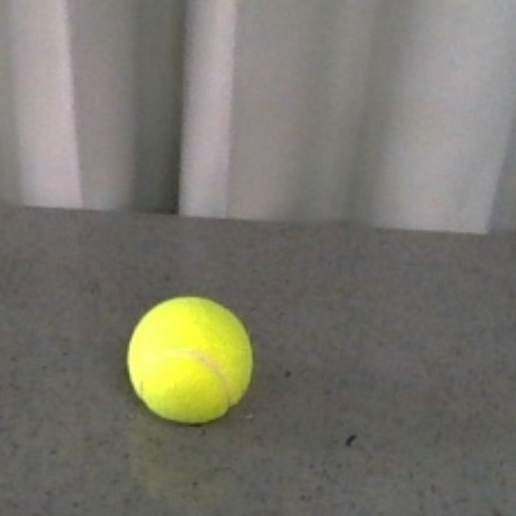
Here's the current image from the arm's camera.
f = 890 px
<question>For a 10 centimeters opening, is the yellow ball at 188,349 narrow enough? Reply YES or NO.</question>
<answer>YES.</answer>
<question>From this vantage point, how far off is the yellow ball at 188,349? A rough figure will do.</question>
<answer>About 46 centimeters.</answer>
